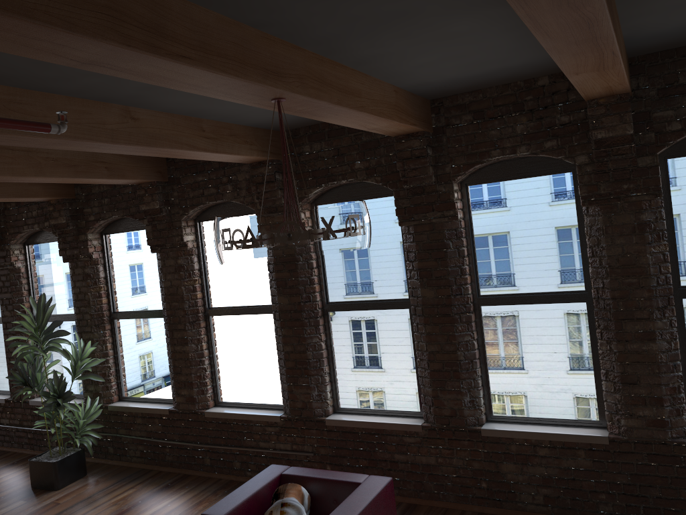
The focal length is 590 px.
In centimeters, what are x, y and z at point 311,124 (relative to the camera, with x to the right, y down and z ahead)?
(-28, -95, 535)

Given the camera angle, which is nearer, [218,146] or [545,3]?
[545,3]

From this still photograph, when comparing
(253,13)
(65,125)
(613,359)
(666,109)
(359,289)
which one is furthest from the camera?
(359,289)

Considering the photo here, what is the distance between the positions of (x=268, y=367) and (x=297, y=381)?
0.49m

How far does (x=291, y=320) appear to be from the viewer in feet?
18.5

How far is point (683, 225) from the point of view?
425cm

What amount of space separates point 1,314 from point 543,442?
717cm

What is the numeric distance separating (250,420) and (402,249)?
7.68ft

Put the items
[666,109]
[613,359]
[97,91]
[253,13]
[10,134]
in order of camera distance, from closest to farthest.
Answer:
[253,13] < [10,134] < [97,91] < [666,109] < [613,359]

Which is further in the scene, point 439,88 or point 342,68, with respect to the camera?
point 439,88

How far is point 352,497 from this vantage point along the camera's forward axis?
404cm

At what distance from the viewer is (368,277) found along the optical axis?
5.46 meters

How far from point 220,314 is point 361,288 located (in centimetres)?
169

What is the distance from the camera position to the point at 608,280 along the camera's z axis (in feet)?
14.2

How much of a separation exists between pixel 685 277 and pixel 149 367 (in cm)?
547

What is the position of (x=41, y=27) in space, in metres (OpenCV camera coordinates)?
(-0.90, -0.61, 1.78)

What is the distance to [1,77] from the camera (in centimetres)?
305

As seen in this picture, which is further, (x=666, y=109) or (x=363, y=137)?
(x=363, y=137)

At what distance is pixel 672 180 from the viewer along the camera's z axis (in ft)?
14.0

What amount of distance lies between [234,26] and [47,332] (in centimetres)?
495

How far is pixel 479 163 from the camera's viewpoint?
4.68 metres

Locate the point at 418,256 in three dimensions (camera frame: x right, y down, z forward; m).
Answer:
(0.64, 0.22, 5.01)

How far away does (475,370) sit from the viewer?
16.1 feet
